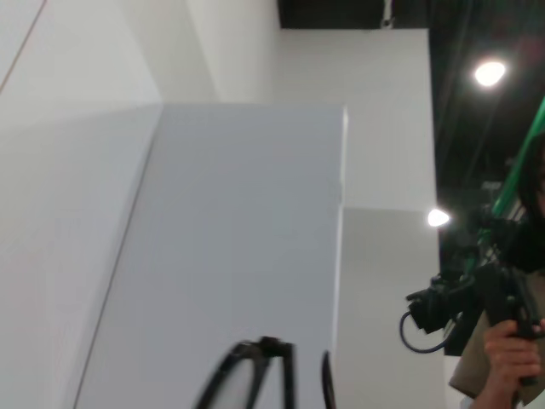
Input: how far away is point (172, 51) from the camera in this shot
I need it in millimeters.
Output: 1144 millimeters.
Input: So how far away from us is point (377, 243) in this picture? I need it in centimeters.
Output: 179.5 centimeters.
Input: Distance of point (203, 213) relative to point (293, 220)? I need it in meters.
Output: 0.161 meters.
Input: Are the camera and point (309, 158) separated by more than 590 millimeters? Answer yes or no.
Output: Yes.
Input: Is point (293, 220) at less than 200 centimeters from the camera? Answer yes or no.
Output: Yes.
